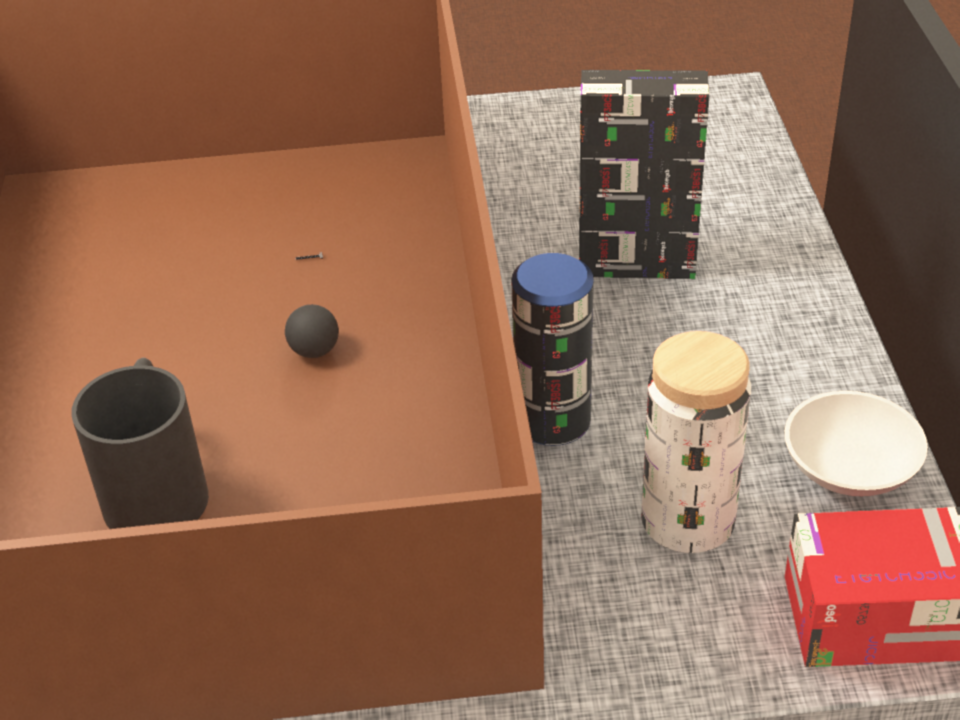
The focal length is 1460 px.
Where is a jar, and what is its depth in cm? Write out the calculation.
Location: (695, 440)
Opposite edges: (645, 438), (744, 445)
Apparent size = √((744 - 645)² + (445 - 438)²) = 99 px
True size ≈ 5.9 cm
Depth = focal length × true size / apparent size = 1460 × 5.9 / 99 = 87.0 cm
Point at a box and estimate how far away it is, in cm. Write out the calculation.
Location: (641, 171)
Opposite edges: (580, 173), (703, 174)
Apparent size = √((703 - 580)² + (174 - 173)²) = 123 px
True size ≈ 9.0 cm
Depth = focal length × true size / apparent size = 1460 × 9.0 / 123 = 106.8 cm
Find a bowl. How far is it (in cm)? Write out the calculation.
Location: (855, 442)
Opposite edges: (786, 443), (926, 443)
Apparent size = 926 - 786 = 140 px
True size ≈ 9.1 cm
Depth = focal length × true size / apparent size = 1460 × 9.1 / 140 = 94.9 cm
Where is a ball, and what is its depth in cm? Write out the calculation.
Location: (311, 331)
Opposite edges: (285, 331), (338, 331)
Apparent size = 338 - 285 = 53 px
True size ≈ 3.8 cm
Depth = focal length × true size / apparent size = 1460 × 3.8 / 53 = 104.7 cm
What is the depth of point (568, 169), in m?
1.258
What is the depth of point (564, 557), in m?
0.936
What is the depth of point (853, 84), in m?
1.359
